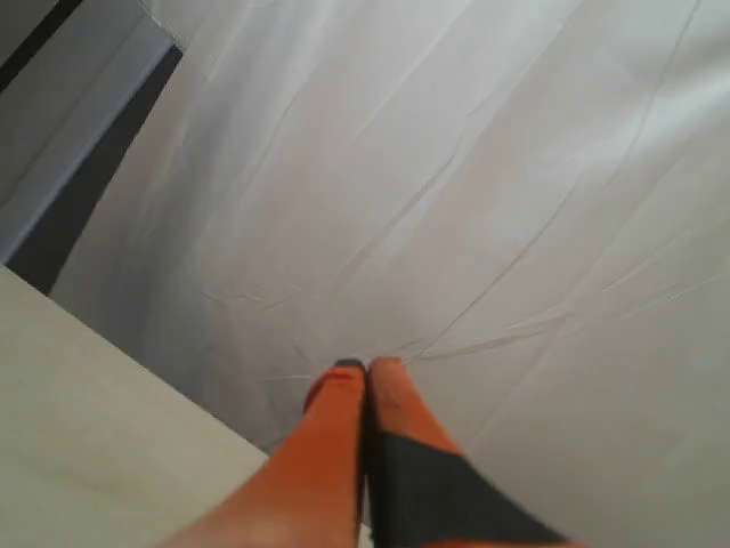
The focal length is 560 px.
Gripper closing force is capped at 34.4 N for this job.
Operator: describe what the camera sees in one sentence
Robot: Blurry orange and black gripper fingers point toward a large, wrinkled, pale sheet-like covering, with a plain cream surface at lower left and dark and grey bands at upper left.
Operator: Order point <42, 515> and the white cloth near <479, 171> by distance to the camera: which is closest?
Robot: point <42, 515>
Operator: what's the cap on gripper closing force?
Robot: 34.4 N
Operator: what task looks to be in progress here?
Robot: Unclear, maybe handling the pale sheet
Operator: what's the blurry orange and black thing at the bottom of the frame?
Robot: It looks like the gripper's own fingers.
